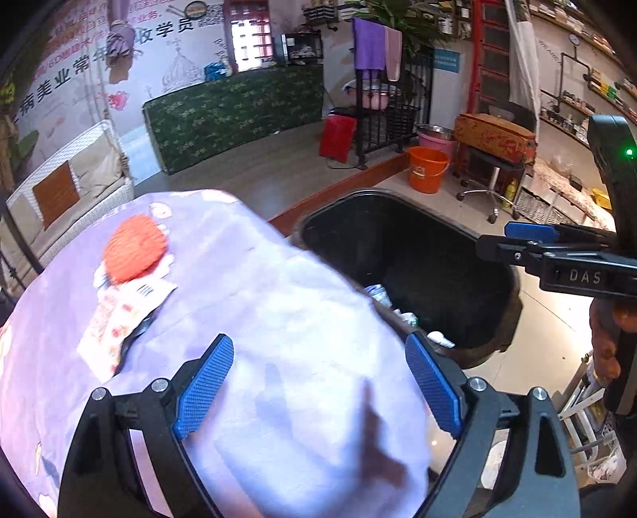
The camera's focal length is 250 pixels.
The spot at (x=308, y=79) lies at roughly 2.1 m from the camera.
The estimated depth of the spot at (x=217, y=228) from the camera is 0.3 m.
Of the spot at (x=183, y=113) and the spot at (x=281, y=119), the one sitting further away is the spot at (x=281, y=119).
